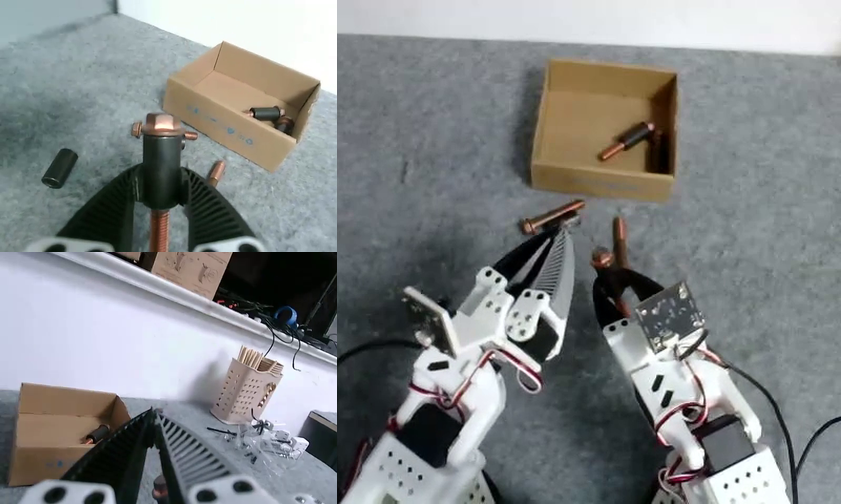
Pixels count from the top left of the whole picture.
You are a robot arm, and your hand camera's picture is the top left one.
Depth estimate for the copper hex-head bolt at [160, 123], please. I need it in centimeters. I'd estimate 10.4cm.
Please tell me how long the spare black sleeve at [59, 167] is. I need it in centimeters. Around 3.7cm long.
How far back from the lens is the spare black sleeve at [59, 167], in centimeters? It's about 21.2cm away.
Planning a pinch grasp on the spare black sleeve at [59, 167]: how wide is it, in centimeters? Something like 1.8cm.
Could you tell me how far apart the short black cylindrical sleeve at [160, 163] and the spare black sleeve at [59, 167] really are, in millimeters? My estimate is 143mm.
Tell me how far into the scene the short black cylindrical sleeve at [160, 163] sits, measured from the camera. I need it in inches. The camera is 4.2in from the short black cylindrical sleeve at [160, 163].
